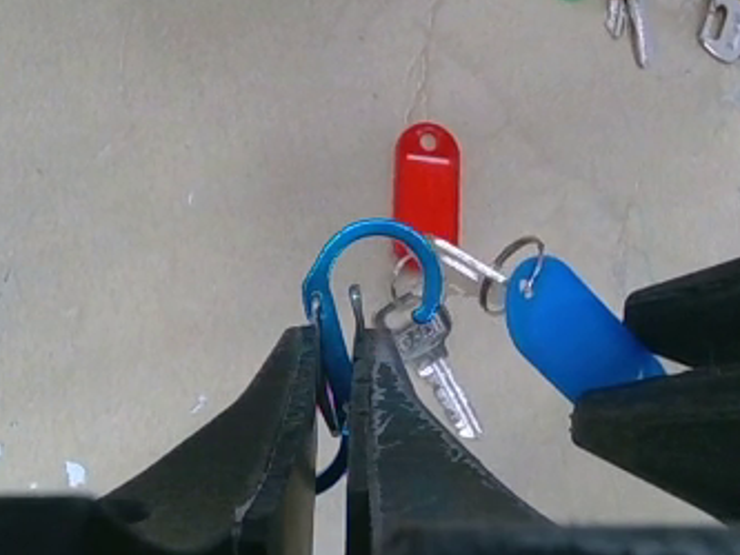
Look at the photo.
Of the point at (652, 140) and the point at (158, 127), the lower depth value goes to the point at (158, 127).
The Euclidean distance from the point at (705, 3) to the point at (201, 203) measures 212 mm.
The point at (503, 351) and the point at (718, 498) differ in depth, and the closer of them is the point at (718, 498).
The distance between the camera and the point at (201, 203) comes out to 255 mm.
